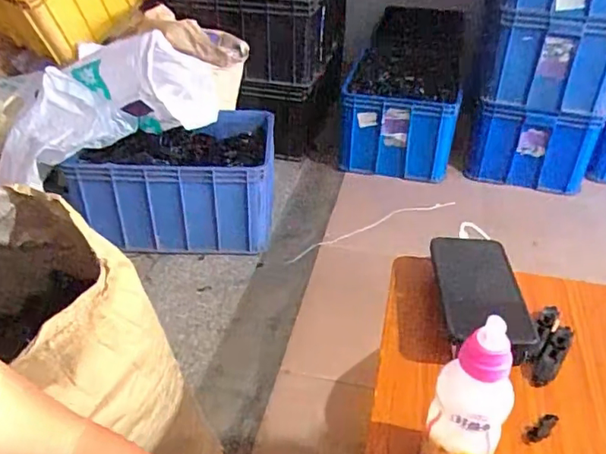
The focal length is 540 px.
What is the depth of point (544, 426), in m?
0.457
